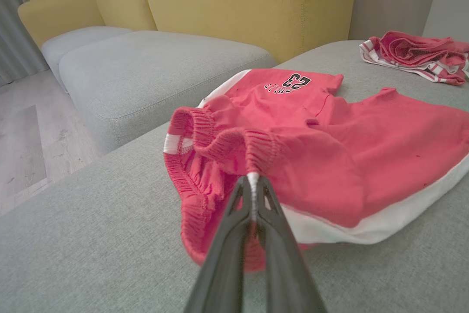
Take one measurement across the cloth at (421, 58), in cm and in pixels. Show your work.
Actual span ≈ 5.4 cm
Edge pixels: (419, 75), (424, 38)
Apparent span = √((424 - 419)² + (75 - 38)²) = 37 px
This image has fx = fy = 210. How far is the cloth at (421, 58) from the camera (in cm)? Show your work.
Depth = focal length · actual span / apparent span = 210 · 5.4 / 37 = 30.6 cm
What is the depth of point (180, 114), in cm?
19.1
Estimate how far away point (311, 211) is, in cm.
11.7
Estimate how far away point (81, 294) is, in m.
0.14
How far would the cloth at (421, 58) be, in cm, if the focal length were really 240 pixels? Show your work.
Depth = focal length · actual span / apparent span = 240 · 5.4 / 37 = 35.0 cm
